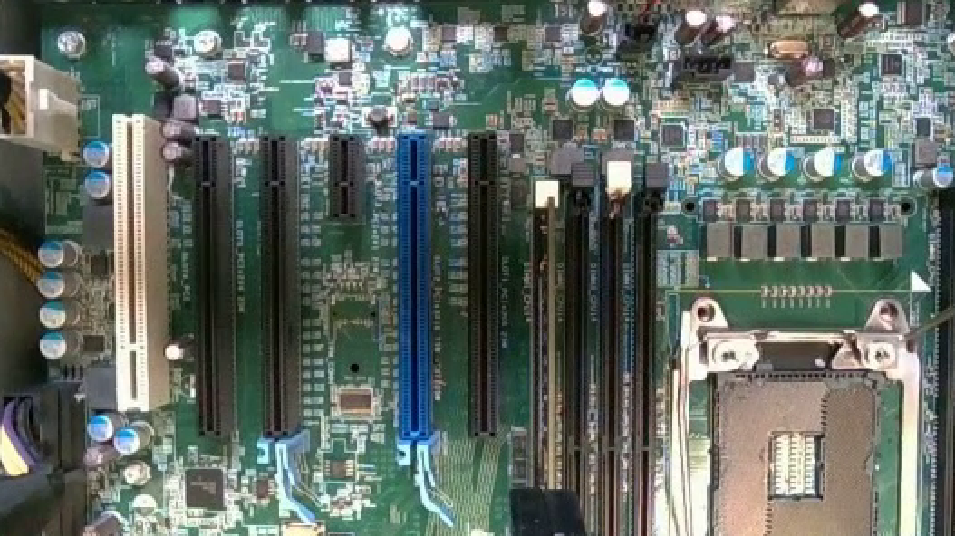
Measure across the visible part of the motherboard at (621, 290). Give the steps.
True span: about 27.3 cm
Opposite edges: (44, 319), (942, 274)
Span in pixels = sqrt((942 - 44)^2 + (319 - 274)^2) = 899 px
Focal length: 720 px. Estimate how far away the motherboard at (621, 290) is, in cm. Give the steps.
Depth = focal length * true span / span in pixels = 720 * 27.3 / 899 = 21.9 cm
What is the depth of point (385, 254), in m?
0.22
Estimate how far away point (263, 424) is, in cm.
21.2
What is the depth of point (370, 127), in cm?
21.8
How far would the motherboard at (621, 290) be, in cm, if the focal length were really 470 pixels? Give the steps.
Depth = focal length * true span / span in pixels = 470 * 27.3 / 899 = 14.3 cm
